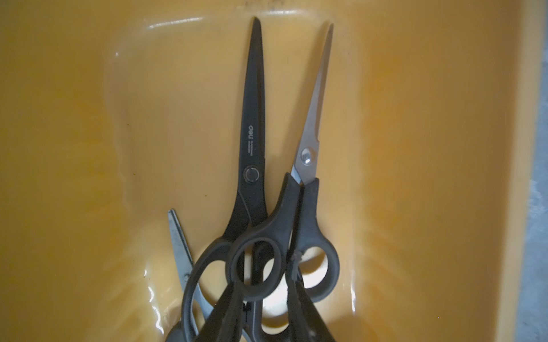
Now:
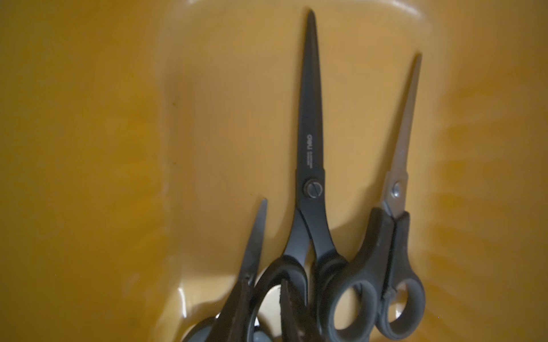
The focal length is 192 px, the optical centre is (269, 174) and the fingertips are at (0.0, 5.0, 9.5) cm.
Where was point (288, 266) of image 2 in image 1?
[225, 241]
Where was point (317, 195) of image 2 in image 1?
[255, 179]
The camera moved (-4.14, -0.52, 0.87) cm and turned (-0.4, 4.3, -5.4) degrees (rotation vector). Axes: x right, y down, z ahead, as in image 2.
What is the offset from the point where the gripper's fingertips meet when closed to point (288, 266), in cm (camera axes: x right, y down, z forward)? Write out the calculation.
In image 1: (225, 241)
Lens distortion: small
Corrected for the turn = (225, 241) rotated by (0.4, -4.3, 5.4) degrees = (203, 236)
Disparity in x = 203 - 288 = -85 px
Pixels from centre = 203 - 269 = -66 px
Depth = (focal length * move right - pixels from centre * move ahead) / disparity = (192 * (-4.14) - (-66) * 0.87) / (-85) = (-794.88 - (-57.42)) / (-85) = -737.46 / (-85) = 8.7 cm
Right of the camera: about 0.9 cm
Down from the camera: about 3.9 cm
From the fingertips = (right, down, depth) - fingertips = (0.9, 3.9, 8.7) - (0.0, 5.0, 9.5) = (0.9, -1.1, -0.8) cm
Between the fingers? maybe
